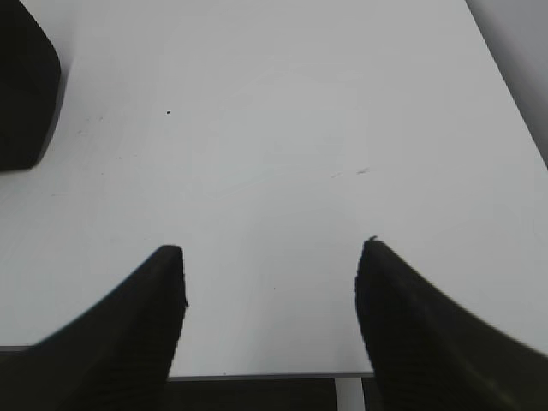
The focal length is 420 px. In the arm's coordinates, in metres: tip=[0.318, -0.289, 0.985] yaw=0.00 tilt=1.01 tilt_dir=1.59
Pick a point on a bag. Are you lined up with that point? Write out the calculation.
Bag: pixel (26, 86)
Where the gripper would land, going straight down: (276, 394)
Gap right in the picture ≈ -0.231 m
Gap up in the picture ≈ 0.263 m
Picture right, in the arm's axes = (cos(yaw), sin(yaw)) = (cos(0.00), sin(0.00)) = (1.000, 0.000)
Picture up, in the arm's axes = (-sin(yaw), cos(yaw)) = (0.000, 1.000)
Move = gap right · picture right + gap up · picture up = -0.231 · (1.000, 0.000) + 0.263 · (0.000, 1.000) = (-0.231, 0.263) m
New position = tip + move = (0.318, -0.289) + (-0.231, 0.263) = (0.087, -0.026) m
Distance to move = √((-0.231)² + 0.263²) = 0.350 m
Lined up (within 0.02 m)? 0.350 ≥ 0.02, so no
